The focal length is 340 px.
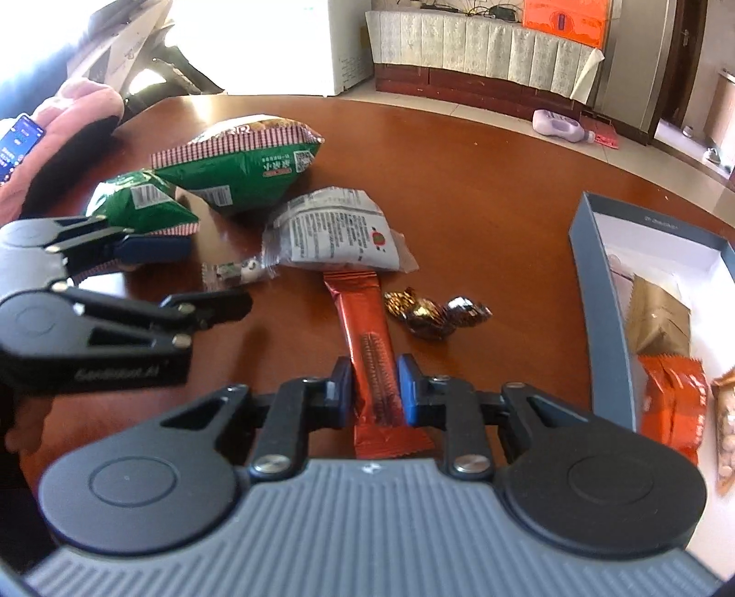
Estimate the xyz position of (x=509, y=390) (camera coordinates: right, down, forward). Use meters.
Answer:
(0.037, 0.030, 0.086)

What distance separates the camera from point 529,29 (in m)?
1.200

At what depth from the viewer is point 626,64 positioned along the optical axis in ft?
4.117

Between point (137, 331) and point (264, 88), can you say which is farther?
point (264, 88)

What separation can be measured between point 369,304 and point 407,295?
25mm

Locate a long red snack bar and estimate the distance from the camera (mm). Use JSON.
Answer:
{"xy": [372, 349], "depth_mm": 146}

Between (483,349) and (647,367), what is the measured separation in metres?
0.097

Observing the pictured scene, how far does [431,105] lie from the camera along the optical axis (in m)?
1.645

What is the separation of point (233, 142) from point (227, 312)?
111mm

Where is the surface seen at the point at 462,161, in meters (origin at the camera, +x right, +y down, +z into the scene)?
(0.089, -0.121, 0.320)

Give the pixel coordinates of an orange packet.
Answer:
[675,404]

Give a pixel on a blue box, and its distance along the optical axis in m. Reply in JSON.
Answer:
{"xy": [607, 294], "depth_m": 0.159}

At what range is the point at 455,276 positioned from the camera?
21.9 cm

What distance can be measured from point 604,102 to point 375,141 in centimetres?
204.7

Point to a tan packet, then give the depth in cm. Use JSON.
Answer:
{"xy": [657, 317], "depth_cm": 14.8}

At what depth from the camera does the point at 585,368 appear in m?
0.168

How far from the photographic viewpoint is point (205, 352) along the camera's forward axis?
18.5 centimetres

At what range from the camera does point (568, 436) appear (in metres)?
0.062

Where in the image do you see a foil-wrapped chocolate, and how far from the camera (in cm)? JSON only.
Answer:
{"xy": [432, 312], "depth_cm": 18.0}

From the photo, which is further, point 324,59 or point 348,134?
point 324,59

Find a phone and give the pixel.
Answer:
(19,143)

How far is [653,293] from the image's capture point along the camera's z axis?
0.531 ft
